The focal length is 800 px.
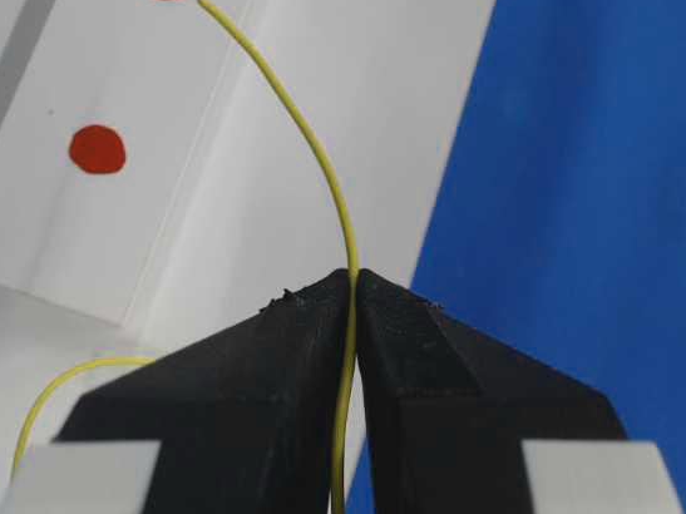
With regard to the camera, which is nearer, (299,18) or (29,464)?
(29,464)

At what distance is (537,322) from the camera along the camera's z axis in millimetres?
301

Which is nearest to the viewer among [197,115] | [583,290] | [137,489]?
[137,489]

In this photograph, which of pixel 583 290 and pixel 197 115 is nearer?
pixel 197 115

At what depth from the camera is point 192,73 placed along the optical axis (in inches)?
9.94

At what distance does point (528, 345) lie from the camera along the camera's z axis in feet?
0.982

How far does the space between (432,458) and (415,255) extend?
0.717 feet

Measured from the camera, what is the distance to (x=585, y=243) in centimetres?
30.9

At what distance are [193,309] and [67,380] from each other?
4.5cm

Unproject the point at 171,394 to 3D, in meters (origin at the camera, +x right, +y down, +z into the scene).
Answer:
(-0.017, 0.013, 0.078)

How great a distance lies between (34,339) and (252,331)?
165mm

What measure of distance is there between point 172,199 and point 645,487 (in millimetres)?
213

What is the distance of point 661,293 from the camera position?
31.3cm

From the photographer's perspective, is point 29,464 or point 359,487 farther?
point 359,487

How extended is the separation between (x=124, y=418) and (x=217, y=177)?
204 mm

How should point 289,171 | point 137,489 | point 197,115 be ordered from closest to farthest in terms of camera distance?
1. point 137,489
2. point 197,115
3. point 289,171

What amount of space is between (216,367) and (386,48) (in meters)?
0.221

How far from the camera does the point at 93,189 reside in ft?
0.793

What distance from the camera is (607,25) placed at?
32.0 centimetres

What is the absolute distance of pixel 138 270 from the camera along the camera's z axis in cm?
24.3

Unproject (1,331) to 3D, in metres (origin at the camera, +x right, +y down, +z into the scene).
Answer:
(-0.106, 0.023, 0.247)

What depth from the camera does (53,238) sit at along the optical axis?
0.237 meters

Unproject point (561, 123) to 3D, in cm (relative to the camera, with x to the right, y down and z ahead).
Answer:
(8.5, -5.2, 31.2)
